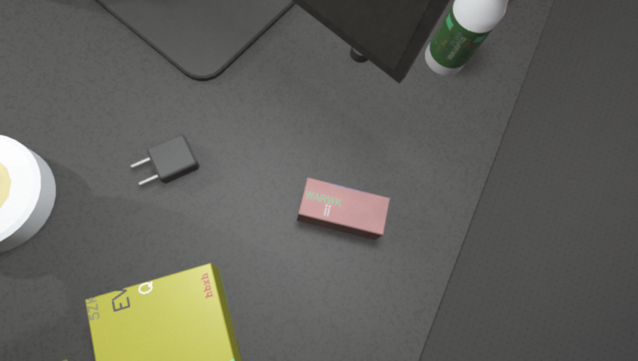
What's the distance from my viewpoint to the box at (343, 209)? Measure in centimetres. The depth is 39.2 centimeters.
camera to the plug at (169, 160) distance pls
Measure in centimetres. Roughly 40.2 centimeters from the viewpoint.
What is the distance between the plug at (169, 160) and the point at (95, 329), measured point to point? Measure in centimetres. approx 15.5 centimeters
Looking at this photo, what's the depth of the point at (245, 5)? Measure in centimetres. Estimated at 46.8 centimeters.
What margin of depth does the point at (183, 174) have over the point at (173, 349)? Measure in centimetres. My estimate is 9.2 centimeters.
